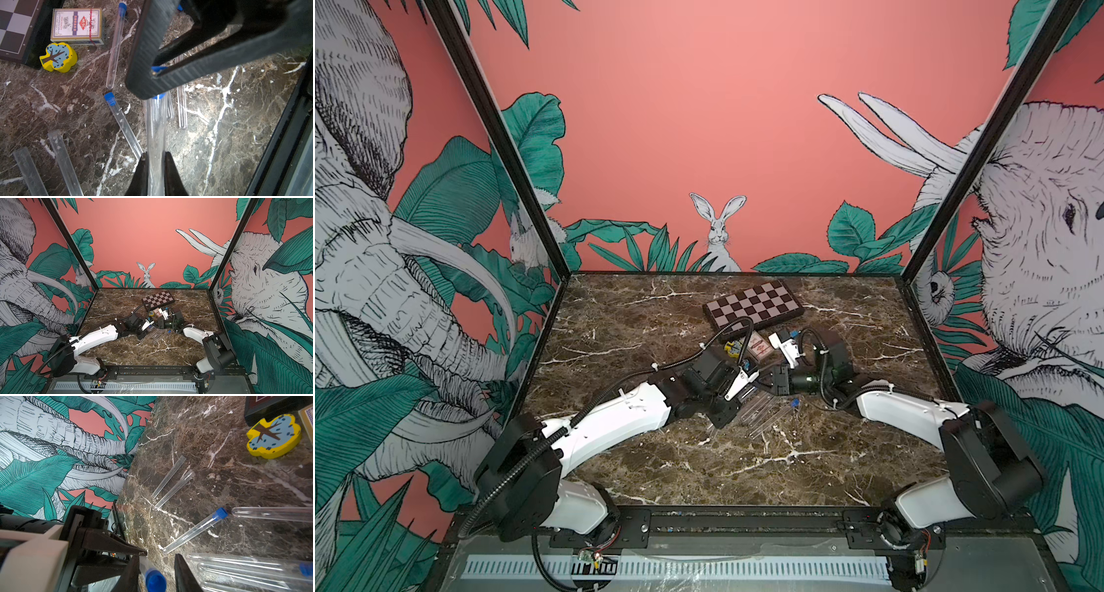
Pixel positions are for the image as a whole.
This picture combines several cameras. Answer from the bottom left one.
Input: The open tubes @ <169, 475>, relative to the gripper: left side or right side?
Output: Right, I think.
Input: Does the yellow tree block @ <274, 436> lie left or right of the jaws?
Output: That's right.
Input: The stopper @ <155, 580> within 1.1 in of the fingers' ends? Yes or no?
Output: Yes
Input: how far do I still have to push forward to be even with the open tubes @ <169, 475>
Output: Roughly 246 mm ahead of the tips.
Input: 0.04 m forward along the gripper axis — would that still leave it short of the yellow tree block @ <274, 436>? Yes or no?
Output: Yes
